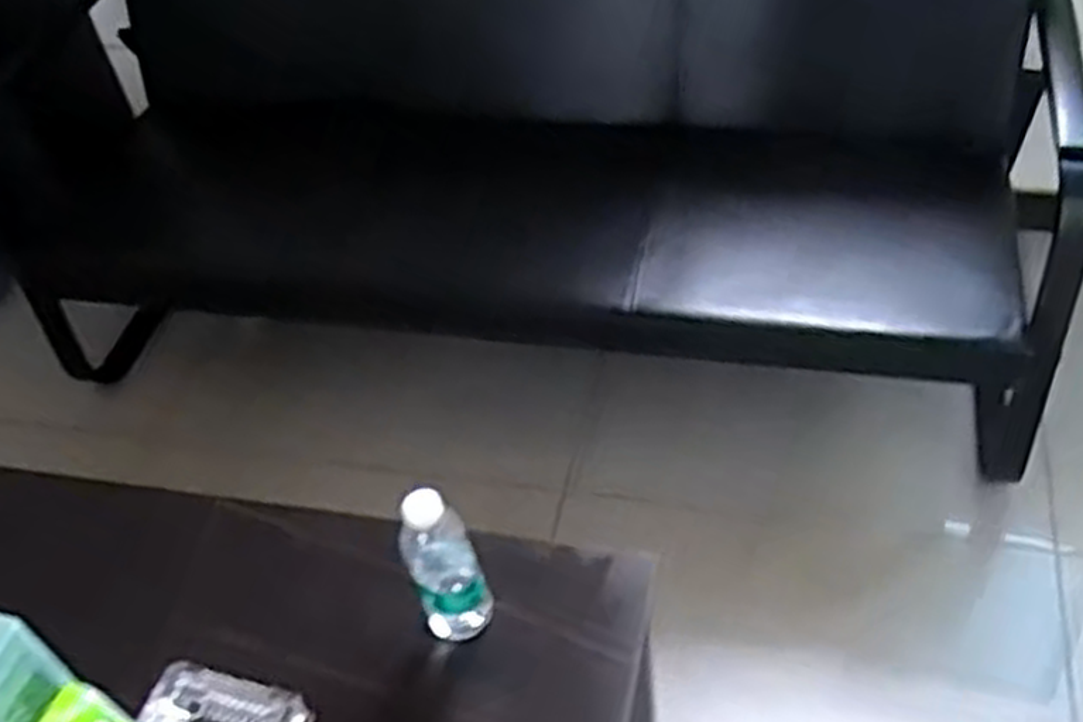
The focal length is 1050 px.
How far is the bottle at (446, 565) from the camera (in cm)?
104.2
